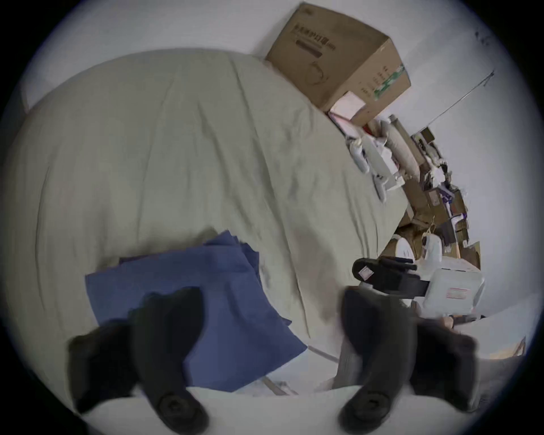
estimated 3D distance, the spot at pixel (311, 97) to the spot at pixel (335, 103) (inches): 4.7
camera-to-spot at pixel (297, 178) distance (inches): 13.3
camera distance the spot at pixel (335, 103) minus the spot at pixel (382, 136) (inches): -9.2
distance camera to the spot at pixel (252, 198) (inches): 10.6
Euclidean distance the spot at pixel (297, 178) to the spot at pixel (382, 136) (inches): 37.0
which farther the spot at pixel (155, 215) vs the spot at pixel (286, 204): spot at pixel (286, 204)
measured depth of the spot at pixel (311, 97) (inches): 23.8
